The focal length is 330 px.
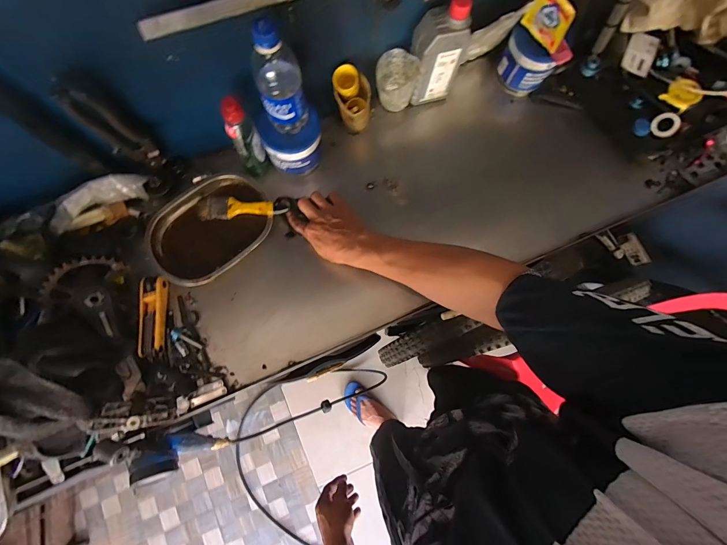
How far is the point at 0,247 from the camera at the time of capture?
0.490m

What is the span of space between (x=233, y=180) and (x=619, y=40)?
756mm

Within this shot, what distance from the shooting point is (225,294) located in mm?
573

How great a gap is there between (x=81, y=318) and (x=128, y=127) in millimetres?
300

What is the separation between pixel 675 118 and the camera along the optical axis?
0.564 m

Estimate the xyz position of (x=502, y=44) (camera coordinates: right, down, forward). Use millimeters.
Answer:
(273, -447, 639)

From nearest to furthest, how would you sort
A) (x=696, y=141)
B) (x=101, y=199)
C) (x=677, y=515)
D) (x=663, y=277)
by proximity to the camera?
(x=677, y=515) → (x=101, y=199) → (x=696, y=141) → (x=663, y=277)

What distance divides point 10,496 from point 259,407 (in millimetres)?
905

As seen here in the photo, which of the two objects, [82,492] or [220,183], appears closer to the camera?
[220,183]

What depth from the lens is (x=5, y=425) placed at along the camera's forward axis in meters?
0.419

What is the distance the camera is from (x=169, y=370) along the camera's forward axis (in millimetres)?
533

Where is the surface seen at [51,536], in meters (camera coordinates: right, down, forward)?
(-1.089, 0.921, 1.139)

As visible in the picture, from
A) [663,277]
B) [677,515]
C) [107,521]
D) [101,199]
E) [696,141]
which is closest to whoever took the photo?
[677,515]

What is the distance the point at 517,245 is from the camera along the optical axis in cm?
65.1

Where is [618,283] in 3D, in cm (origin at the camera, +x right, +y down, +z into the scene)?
(93.7, 4.0, 119.6)

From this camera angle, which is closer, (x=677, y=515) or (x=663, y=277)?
(x=677, y=515)

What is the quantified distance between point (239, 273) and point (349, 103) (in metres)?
0.359

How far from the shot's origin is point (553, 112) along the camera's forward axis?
631 mm

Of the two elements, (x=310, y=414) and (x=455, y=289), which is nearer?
(x=455, y=289)

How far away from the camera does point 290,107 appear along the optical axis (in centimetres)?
47.0

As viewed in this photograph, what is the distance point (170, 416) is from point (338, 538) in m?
0.333

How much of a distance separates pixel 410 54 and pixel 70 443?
0.820m

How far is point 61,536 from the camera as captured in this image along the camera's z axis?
3.820 ft
